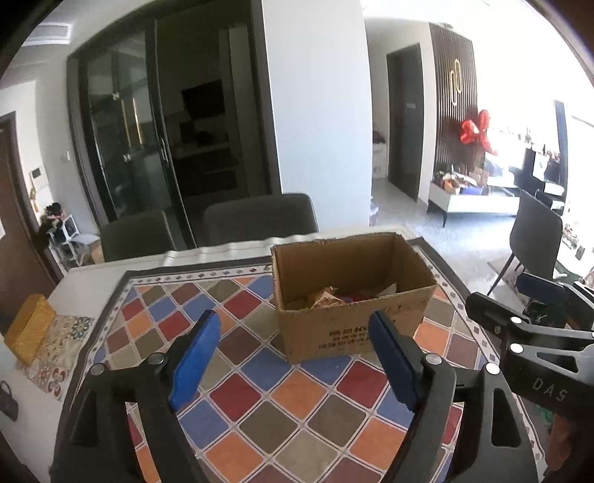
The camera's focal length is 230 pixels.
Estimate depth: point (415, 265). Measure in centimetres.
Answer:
Somewhere near 34.2 centimetres.
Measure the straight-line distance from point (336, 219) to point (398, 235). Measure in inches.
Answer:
It's about 46.6 inches.
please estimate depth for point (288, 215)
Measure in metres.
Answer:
That's 0.723 metres.
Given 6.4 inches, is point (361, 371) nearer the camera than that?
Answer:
no
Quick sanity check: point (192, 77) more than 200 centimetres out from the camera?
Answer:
no
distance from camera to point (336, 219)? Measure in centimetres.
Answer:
I'd say 154.7 centimetres.
